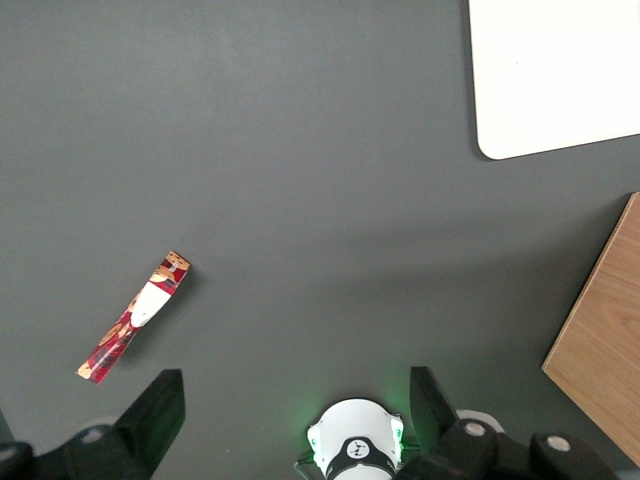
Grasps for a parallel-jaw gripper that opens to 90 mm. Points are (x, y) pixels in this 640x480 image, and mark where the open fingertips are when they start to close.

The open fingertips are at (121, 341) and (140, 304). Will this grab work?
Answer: No

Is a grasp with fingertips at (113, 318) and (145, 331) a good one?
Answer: Yes

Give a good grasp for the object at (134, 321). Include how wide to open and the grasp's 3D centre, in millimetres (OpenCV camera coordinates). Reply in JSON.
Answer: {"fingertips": [[114, 304], [146, 340]], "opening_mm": 79, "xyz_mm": [-314, 128, 632]}

